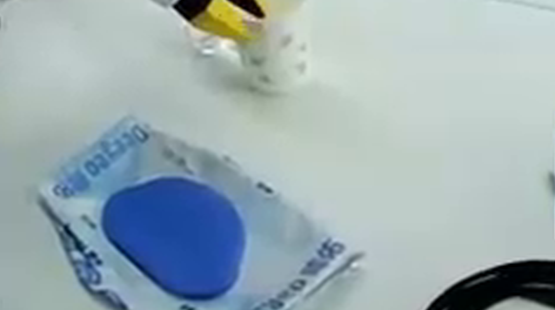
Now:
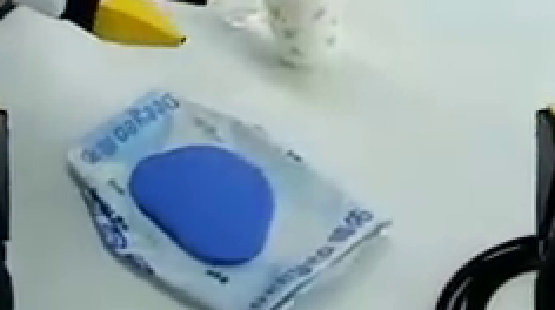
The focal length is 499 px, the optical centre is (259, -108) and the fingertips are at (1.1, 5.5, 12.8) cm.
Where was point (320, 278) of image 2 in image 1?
out of view
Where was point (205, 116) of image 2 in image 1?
[175, 147]
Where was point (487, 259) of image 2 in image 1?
[465, 288]
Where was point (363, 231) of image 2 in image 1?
[335, 264]
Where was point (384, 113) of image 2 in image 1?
[355, 140]
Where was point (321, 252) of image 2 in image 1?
[293, 286]
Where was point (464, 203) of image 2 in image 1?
[439, 229]
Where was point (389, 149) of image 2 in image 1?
[360, 177]
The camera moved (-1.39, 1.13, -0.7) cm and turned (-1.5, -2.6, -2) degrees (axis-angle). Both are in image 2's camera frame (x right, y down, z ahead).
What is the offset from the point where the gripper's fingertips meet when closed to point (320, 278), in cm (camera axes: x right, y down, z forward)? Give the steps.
Match in image 1: out of view, so can't triangulate
Depth ≈ 21.6 cm
Right of the camera ≈ 3.4 cm
Down from the camera ≈ 21.7 cm
From the fingertips = (right, down, depth) - fingertips = (3.4, 21.7, 21.6) - (1.1, 5.5, 12.8) = (2.3, 16.2, 8.8) cm
Would closing now pinch that exact spot? no
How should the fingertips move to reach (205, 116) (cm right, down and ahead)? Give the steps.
Match in image 1: (175, 147)
Lens distortion: too large to triangulate
Depth ≈ 36.0 cm
Right of the camera ≈ -4.2 cm
Down from the camera ≈ 17.5 cm
From the fingertips = (right, down, depth) - fingertips = (-4.2, 17.5, 36.0) - (1.1, 5.5, 12.8) = (-5.3, 12.0, 23.2) cm
Would closing now pinch that exact spot? no
